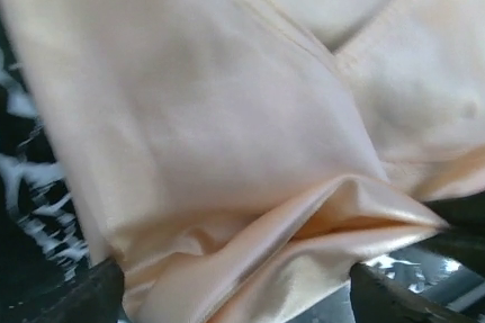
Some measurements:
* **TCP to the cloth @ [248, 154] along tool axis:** 3.5 cm
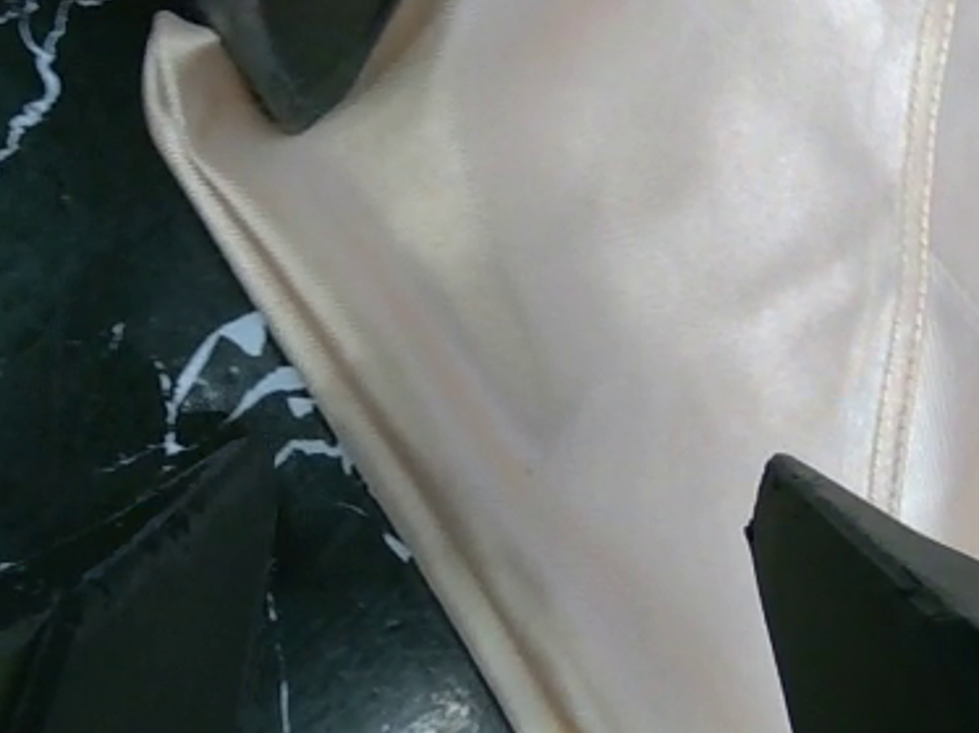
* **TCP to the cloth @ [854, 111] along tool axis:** 9.9 cm
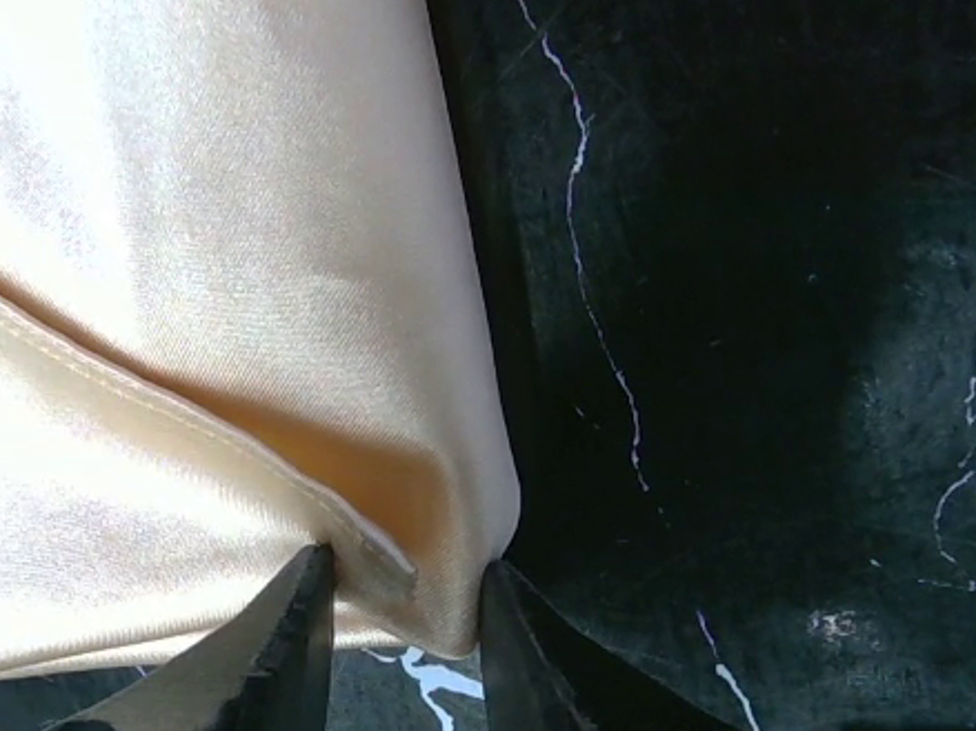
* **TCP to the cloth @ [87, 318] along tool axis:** 3.4 cm
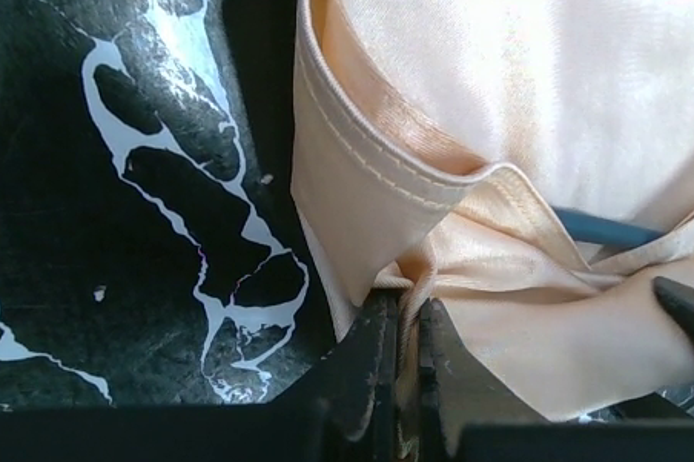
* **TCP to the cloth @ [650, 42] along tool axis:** 7.8 cm
